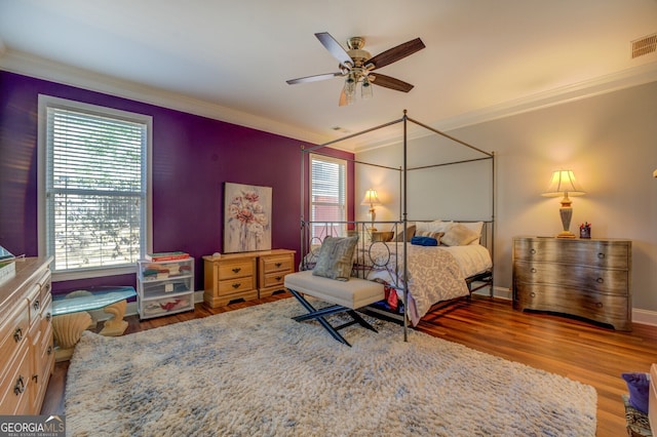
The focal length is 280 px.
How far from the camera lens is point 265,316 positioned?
3055 millimetres

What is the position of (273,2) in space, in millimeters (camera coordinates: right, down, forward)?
(-381, -1498, 1967)

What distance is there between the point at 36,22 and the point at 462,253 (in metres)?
4.34

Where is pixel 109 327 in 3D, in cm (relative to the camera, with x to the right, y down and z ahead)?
(-199, 99, 258)

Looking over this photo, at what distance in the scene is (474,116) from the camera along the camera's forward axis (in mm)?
4020

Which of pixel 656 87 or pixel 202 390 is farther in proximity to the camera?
pixel 656 87

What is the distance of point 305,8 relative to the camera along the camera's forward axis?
2.02 metres

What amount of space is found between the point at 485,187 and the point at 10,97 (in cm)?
535

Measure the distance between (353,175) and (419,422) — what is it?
4.73m

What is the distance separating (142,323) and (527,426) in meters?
3.27

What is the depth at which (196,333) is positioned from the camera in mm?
2598

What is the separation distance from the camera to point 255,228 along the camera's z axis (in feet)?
14.0

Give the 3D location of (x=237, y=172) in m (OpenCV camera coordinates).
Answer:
(-1.32, -0.66, 4.12)

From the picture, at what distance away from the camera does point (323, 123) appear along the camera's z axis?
4523 millimetres

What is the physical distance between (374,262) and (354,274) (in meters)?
0.25

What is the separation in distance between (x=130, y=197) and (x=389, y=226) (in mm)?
3929

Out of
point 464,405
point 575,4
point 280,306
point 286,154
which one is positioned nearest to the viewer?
point 464,405

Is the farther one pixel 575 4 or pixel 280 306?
pixel 280 306

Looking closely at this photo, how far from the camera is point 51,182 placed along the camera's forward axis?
9.19 feet

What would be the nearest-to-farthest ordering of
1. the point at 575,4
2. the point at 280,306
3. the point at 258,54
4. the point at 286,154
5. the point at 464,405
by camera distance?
1. the point at 464,405
2. the point at 575,4
3. the point at 258,54
4. the point at 280,306
5. the point at 286,154

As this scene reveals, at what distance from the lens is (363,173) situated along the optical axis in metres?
5.66

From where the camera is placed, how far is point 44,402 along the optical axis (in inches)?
65.4

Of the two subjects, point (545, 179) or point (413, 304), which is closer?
point (413, 304)
